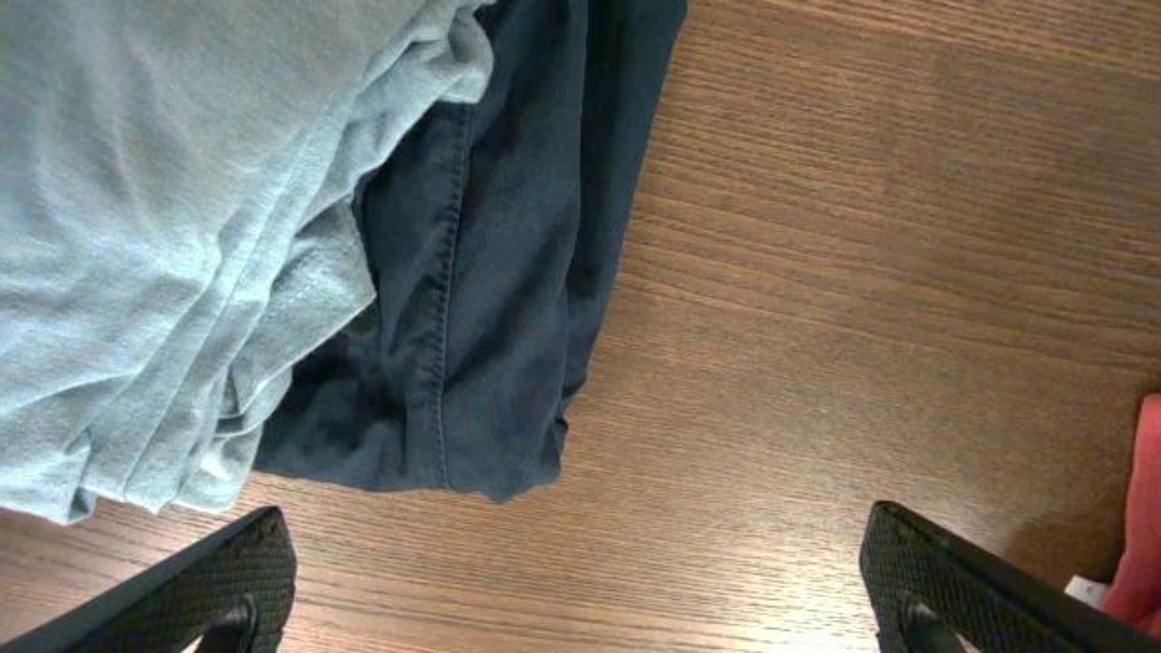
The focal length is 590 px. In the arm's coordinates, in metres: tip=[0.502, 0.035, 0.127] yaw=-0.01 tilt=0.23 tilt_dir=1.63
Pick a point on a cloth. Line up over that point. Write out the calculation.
Cloth: at (204, 116)
Where the gripper would land: (585, 352)
Error right in the image ≈ -0.078 m
Error up in the image ≈ 0.069 m
Image right, in the arm's axes = (cos(yaw), sin(yaw)) = (cos(-0.01), sin(-0.01)) = (1.000, -0.010)
Image up, in the arm's axes = (-sin(yaw), cos(yaw)) = (0.010, 1.000)
Move = error right × image right + error up × image up = -0.078 × (1.000, -0.010) + 0.069 × (0.010, 1.000) = (-0.077, 0.070) m
New position = tip + move = (0.502, 0.035) + (-0.077, 0.070) = (0.425, 0.105) m
Length of the move = √((-0.077)² + 0.070²) = 0.104 m
Already lined up (within 0.02 m)? 0.104 ≥ 0.02, so no
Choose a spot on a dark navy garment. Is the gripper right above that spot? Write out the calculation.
Dark navy garment: at (425, 401)
Where the gripper would land: (585, 352)
Error right in the image ≈ -0.049 m
Error up in the image ≈ -0.009 m
Image right, in the arm's axes = (cos(yaw), sin(yaw)) = (cos(-0.01), sin(-0.01)) = (1.000, -0.010)
Image up, in the arm's axes = (-sin(yaw), cos(yaw)) = (0.010, 1.000)
Move = error right × image right + error up × image up = -0.049 × (1.000, -0.010) + (-0.009) × (0.010, 1.000) = (-0.049, -0.009) m
New position = tip + move = (0.502, 0.035) + (-0.049, -0.009) = (0.453, 0.026) m
Length of the move = √((-0.049)² + (-0.009)²) = 0.050 m
Lined up (within 0.02 m)? 0.050 ≥ 0.02, so no
